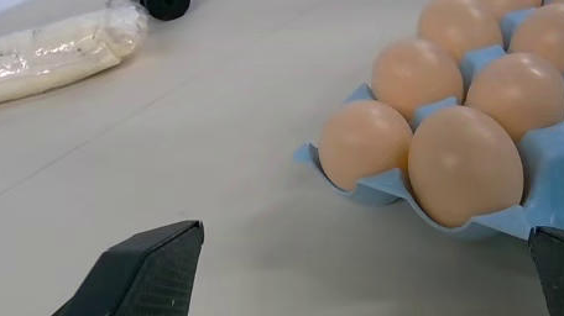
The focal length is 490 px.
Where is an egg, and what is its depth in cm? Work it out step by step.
Position in the image: (465, 164)
Edge pixels: (441, 110), (481, 214)
Size in the image = √((481 - 441)² + (214 - 110)²) = 111 px
Real size ≈ 4.0 cm
Depth = focal length · real size / size in the image = 490 · 4.0 / 111 = 17.7 cm
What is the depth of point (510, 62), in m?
0.191
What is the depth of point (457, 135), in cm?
16.8
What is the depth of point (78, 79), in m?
0.390
